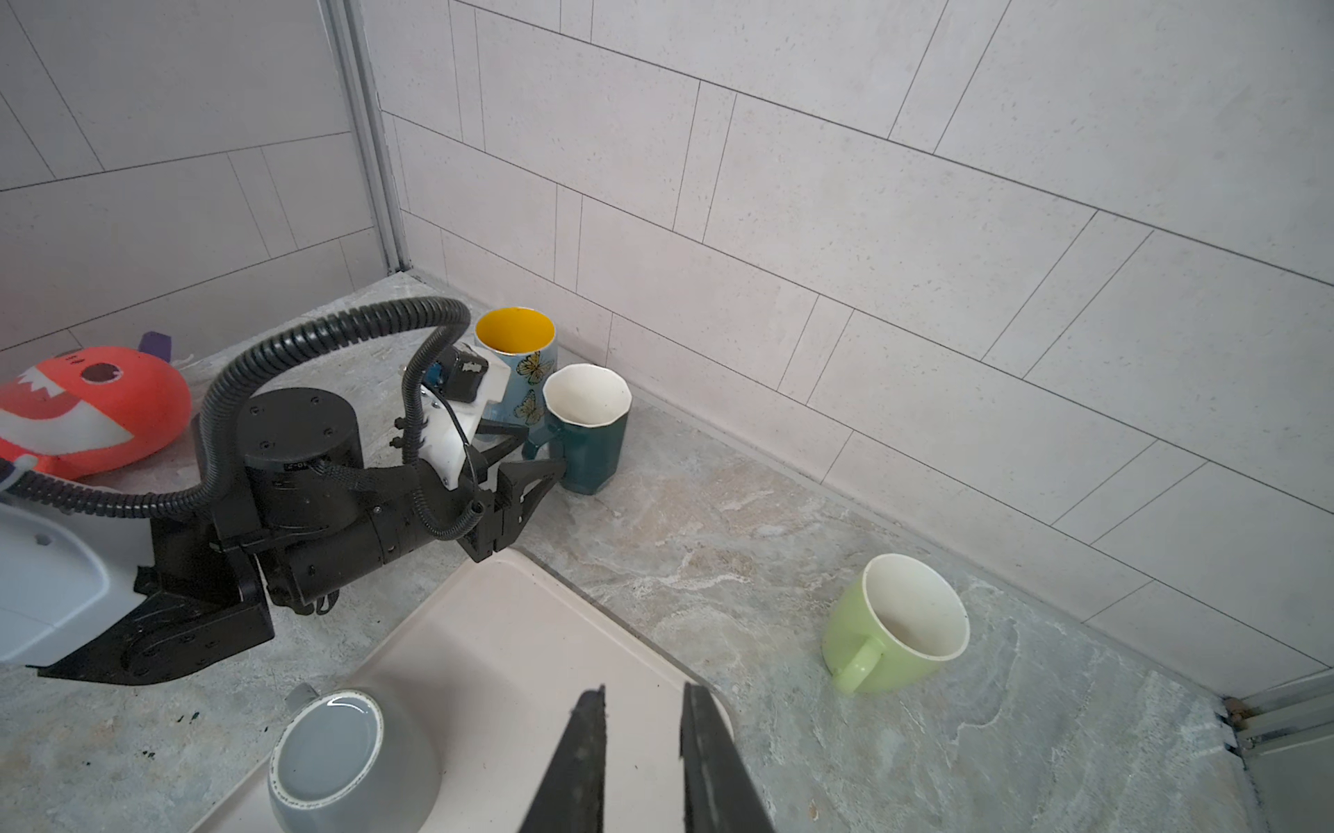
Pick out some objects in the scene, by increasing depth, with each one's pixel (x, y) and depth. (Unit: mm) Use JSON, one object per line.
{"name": "gray mug", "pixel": [351, 761], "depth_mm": 244}
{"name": "beige tray", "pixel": [495, 663], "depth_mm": 382}
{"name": "light green mug", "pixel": [900, 620], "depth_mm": 401}
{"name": "dark teal mug", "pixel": [587, 406], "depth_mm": 483}

